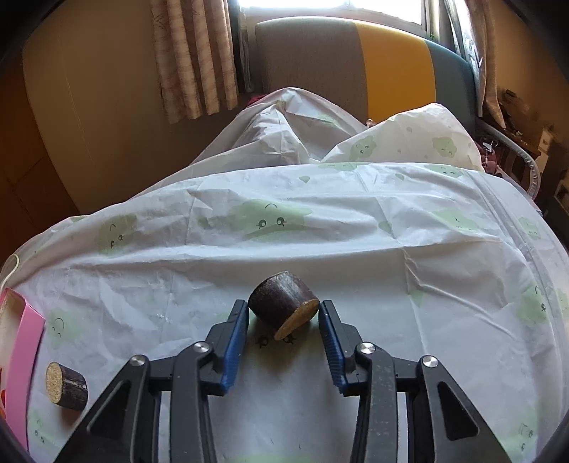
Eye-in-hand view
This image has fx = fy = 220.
From where the picture was taken, the spot at (174, 325) is about 13 cm away.
In this image, the depth of the spot at (301, 132) is roughly 48 cm.
Weighing the spot at (421, 98) against the spot at (412, 193) for camera distance, the nearer is the spot at (412, 193).
